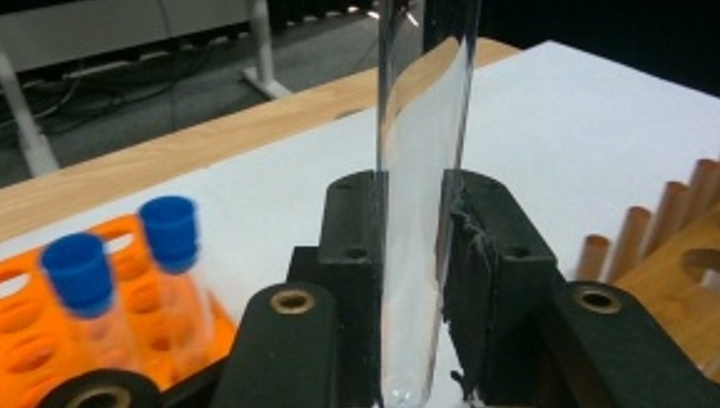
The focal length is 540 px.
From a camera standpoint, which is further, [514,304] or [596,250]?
[596,250]

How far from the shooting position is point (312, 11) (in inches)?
92.35

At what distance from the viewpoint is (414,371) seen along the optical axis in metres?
0.095

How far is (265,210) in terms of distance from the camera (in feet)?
1.132

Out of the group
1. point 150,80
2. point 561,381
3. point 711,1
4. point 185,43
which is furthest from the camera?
point 185,43

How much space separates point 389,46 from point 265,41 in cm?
177.6

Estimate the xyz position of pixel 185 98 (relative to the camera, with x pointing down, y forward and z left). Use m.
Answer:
(-0.358, 1.819, 0.589)

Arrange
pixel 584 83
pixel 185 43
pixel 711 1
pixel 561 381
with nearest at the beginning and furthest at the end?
1. pixel 561 381
2. pixel 584 83
3. pixel 711 1
4. pixel 185 43

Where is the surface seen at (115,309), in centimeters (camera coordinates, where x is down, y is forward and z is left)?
(3.0, 15.1, 6.9)

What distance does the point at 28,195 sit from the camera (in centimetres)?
38.9

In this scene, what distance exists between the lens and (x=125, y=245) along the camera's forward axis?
0.247 metres

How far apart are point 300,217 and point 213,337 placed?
14.9 cm

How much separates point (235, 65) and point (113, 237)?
1898 millimetres

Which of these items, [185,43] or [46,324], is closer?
[46,324]

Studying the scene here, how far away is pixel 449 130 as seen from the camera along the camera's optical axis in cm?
7.0

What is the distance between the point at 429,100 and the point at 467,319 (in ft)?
0.120

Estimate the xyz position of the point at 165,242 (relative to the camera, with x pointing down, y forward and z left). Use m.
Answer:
(0.011, 0.153, 0.055)

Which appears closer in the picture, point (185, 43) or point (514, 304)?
point (514, 304)

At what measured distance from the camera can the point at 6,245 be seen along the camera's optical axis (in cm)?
31.5

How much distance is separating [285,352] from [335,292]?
17 mm

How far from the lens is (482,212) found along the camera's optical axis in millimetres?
84

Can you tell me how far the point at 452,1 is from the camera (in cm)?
6.2

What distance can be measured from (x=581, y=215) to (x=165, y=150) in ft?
1.044
